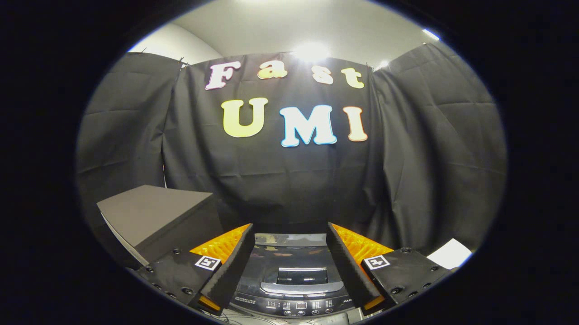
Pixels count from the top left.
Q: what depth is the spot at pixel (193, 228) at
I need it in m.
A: Roughly 0.239 m from the viewpoint.
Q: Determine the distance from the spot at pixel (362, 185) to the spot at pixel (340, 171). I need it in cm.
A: They're about 21.4 cm apart.
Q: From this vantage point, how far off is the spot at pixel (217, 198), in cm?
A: Roughly 89.9 cm from the viewpoint.
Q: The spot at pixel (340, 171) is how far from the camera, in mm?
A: The camera is 941 mm from the spot at pixel (340, 171).
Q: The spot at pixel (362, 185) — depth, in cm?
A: I'd say 96.7 cm.
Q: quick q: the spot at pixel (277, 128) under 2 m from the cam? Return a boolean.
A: True
